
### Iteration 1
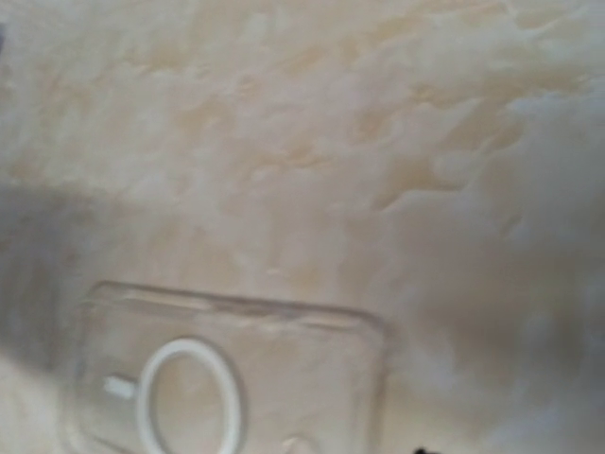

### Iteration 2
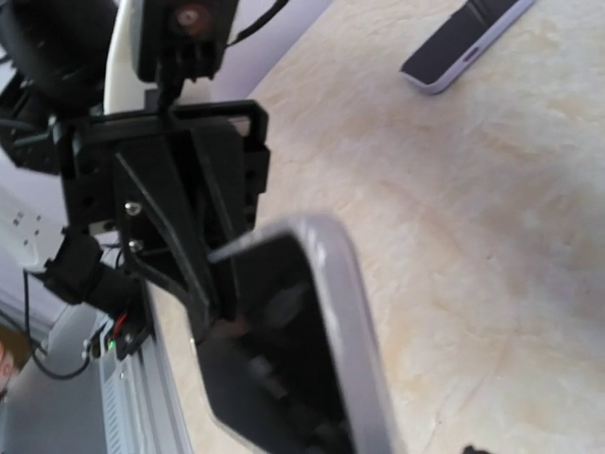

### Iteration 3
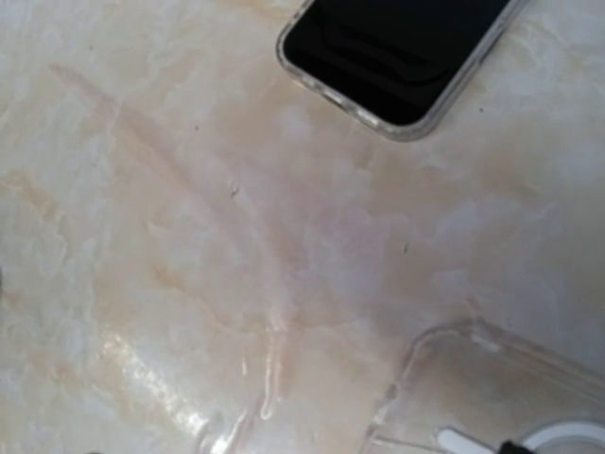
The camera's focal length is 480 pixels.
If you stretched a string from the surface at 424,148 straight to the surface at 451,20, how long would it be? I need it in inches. roughly 2.0 in
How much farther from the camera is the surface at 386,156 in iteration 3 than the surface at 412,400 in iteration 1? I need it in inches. 2.0 in
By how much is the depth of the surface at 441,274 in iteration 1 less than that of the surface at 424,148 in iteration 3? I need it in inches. 1.7 in
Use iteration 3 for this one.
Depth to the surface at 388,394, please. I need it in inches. roughly 6.6 in
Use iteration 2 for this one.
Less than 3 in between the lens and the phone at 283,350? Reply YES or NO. NO
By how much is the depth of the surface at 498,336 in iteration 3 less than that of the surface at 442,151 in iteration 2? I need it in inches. 9.5 in
